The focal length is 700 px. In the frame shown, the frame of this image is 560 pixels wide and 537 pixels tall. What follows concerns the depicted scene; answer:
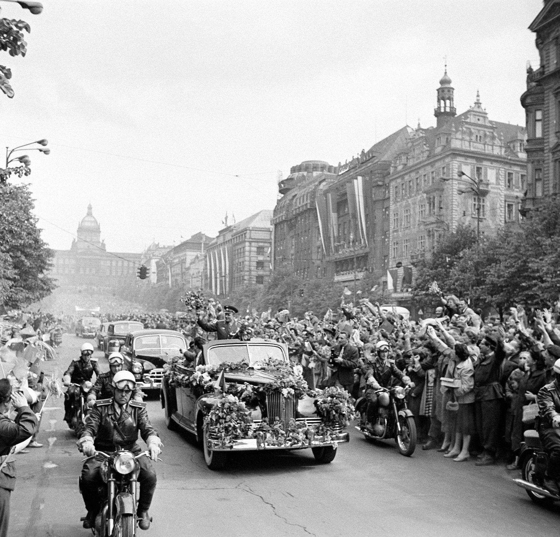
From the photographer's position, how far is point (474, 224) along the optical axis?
61219 mm

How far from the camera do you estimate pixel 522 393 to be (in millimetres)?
9617

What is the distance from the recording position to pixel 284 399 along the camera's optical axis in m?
9.79

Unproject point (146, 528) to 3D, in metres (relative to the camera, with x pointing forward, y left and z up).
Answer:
(5.95, 1.13, -2.19)

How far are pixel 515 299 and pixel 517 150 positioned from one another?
36404 millimetres

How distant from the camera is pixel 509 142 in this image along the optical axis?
220 feet

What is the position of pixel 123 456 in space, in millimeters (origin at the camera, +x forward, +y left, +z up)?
(5773, 1280, -1545)

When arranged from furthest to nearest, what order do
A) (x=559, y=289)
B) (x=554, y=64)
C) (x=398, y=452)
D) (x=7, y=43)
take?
(x=554, y=64)
(x=559, y=289)
(x=398, y=452)
(x=7, y=43)

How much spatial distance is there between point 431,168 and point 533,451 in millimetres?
58881

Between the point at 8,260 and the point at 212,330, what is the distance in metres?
19.9

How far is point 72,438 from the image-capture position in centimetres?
1252

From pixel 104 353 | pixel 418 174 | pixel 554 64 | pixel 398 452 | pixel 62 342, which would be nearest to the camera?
pixel 398 452

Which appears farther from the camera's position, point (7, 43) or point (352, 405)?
point (352, 405)

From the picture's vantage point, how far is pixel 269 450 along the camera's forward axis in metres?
10.6

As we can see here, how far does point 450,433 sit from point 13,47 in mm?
8480

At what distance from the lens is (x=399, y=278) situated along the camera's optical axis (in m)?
66.6

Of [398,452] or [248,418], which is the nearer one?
[248,418]

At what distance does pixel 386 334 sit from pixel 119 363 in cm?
864

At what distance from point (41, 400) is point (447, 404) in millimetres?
6390

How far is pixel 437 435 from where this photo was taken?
472 inches

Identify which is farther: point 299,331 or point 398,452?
point 299,331

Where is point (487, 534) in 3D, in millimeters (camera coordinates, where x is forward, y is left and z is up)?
(6863, -2026, -2592)

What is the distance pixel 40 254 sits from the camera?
39625 mm
